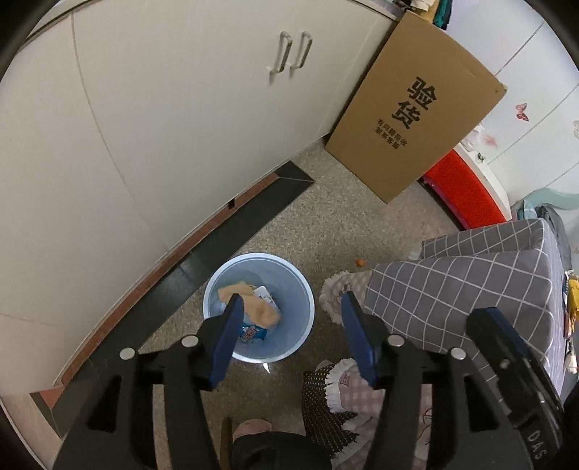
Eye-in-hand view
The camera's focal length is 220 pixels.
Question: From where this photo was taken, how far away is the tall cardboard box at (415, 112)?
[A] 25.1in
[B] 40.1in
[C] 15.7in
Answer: A

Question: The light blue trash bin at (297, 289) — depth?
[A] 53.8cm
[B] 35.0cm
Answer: A

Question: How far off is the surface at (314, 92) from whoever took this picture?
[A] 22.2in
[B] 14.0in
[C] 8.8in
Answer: A

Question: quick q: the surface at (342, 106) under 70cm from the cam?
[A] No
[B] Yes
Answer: A

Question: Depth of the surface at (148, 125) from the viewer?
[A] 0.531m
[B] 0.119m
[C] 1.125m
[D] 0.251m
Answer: D

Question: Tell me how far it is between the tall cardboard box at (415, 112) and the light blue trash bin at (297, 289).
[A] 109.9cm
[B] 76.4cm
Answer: B

